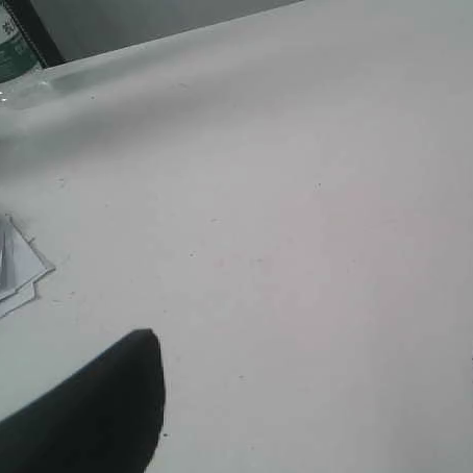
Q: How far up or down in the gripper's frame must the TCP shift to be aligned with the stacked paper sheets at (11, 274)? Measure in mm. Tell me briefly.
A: The gripper should go 93 millimetres down.
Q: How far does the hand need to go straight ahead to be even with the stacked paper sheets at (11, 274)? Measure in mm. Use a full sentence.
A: The stacked paper sheets at (11, 274) lie ahead of the gripper tips, along the gripper axis, by 241 millimetres.
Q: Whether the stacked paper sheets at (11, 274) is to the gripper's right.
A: No
